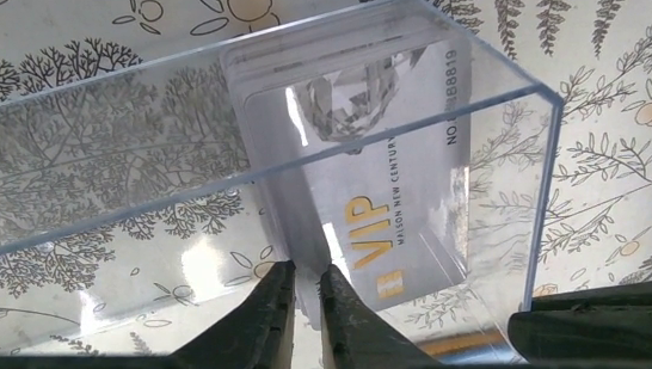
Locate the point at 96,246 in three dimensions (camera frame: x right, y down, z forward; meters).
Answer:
(-0.075, 0.020, 0.163)

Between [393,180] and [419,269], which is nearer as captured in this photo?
[393,180]

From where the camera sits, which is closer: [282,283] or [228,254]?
[282,283]

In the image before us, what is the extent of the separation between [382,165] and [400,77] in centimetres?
2.3

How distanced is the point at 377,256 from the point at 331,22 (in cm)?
6.7

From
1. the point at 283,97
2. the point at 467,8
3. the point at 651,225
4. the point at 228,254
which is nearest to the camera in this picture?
the point at 283,97

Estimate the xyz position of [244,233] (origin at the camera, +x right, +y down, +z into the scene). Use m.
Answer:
(-0.028, 0.017, 0.176)

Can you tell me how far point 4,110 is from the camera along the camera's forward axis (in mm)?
131

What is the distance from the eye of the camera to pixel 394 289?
162 millimetres

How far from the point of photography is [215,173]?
15.9 centimetres

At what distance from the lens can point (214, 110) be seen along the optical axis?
14.7 centimetres

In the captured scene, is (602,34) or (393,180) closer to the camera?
(393,180)

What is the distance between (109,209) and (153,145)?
2.7cm

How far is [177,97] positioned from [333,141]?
0.048 meters

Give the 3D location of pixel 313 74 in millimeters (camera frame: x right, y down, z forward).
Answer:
(-3, -25, 117)

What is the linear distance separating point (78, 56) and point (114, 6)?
0.016 m

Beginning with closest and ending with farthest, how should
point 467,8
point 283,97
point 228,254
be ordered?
1. point 283,97
2. point 467,8
3. point 228,254

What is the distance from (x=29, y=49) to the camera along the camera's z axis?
0.411ft

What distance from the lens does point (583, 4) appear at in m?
0.156

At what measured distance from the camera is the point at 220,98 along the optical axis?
0.475 ft

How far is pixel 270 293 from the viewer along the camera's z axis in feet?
0.374

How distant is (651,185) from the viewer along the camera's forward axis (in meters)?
0.215

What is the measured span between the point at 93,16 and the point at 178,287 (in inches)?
3.84
